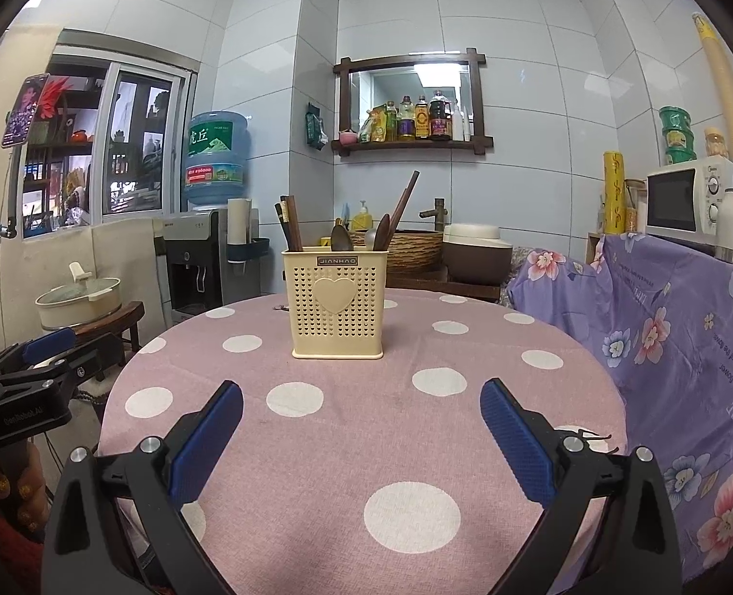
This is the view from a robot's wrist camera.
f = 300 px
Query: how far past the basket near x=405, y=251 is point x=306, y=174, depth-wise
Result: 19.8 cm
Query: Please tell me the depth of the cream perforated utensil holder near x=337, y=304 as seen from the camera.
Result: 40.0 cm
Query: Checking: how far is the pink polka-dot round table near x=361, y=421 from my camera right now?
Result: 28.6 cm
